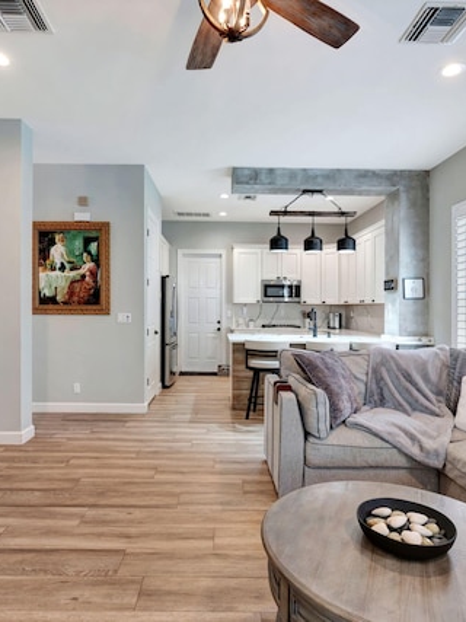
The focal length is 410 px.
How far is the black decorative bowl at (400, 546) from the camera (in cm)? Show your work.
Opposite edges: (356, 510), (455, 539)
True size ≈ 32.6 cm
Size in the image = √((455 − 356)² + (539 − 510)²) = 103 px
Distance = focal length × true size / size in the image = 410 × 32.6 / 103 = 129.8 cm
